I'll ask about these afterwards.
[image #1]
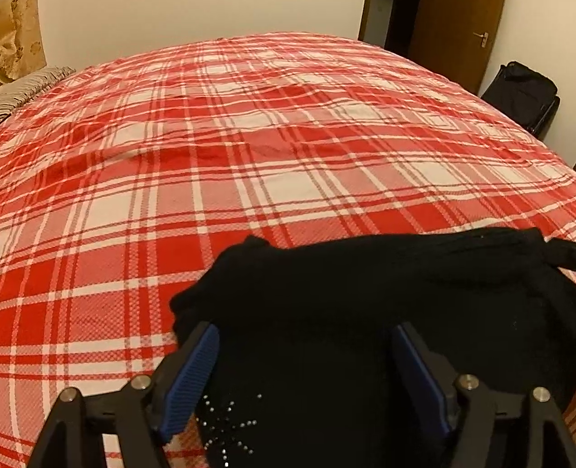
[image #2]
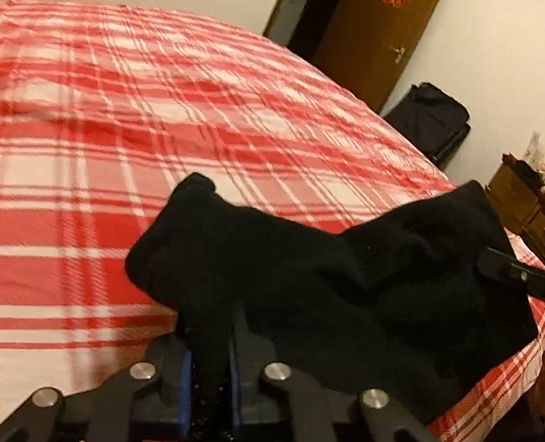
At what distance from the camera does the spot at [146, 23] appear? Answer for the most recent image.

The distance between the lens and the spot at [146, 23] is 801mm.

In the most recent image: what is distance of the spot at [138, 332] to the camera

Relative to the camera, the spot at [138, 332] sits at a depth of 150mm.

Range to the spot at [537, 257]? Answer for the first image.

The spot at [537, 257] has a depth from the camera of 154mm.

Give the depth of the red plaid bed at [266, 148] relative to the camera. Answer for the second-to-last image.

From the lens, the red plaid bed at [266, 148] is about 292mm away.

